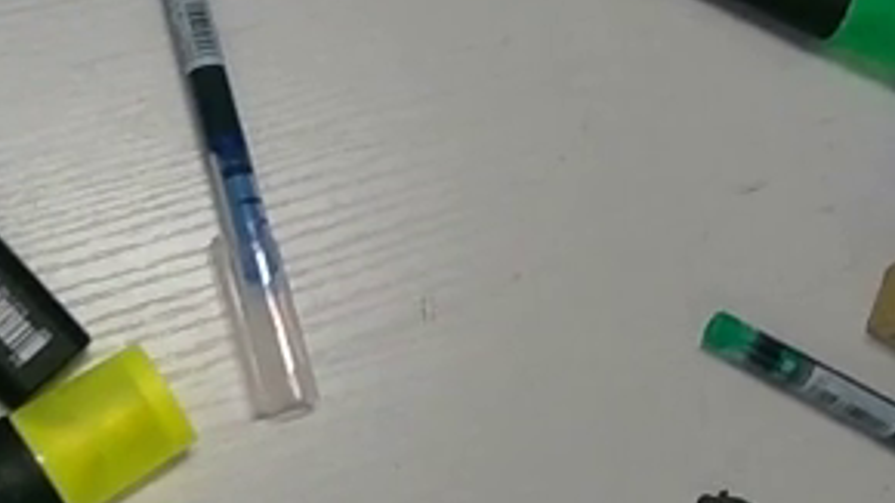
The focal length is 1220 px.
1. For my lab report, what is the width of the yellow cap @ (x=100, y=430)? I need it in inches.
1.2 in
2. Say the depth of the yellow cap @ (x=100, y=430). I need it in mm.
257 mm
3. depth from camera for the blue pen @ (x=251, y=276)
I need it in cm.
28.3 cm
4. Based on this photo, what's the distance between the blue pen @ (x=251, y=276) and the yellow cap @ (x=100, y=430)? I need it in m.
0.052 m
